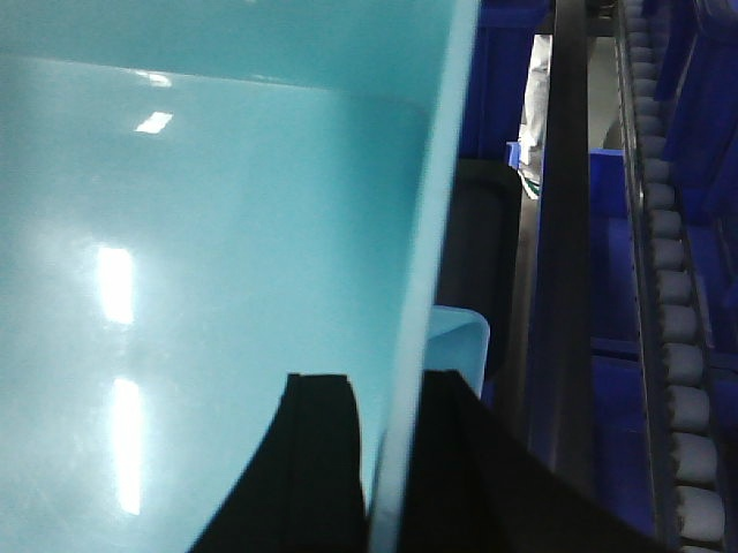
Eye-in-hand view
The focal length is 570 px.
Can you tell how far pixel [20, 201] is from the camera? No need to be exact.
about 21 cm
Length of the straight line joining pixel [325, 209] and pixel [254, 510]? No need to be exact.
about 14 cm
pixel [198, 55] or pixel [254, 510] nearer to camera
pixel [254, 510]
Camera distance of pixel [346, 310]? No need to be exact.
about 20 cm
Determine the distance from pixel [198, 55] to pixel [30, 207]. No need to be exact.
about 8 cm
Give me the range from the camera to pixel [30, 207]. No need to be exact.
about 21 cm
From this vantage point, how far off is pixel [697, 209]? No need to be exact.
about 52 cm
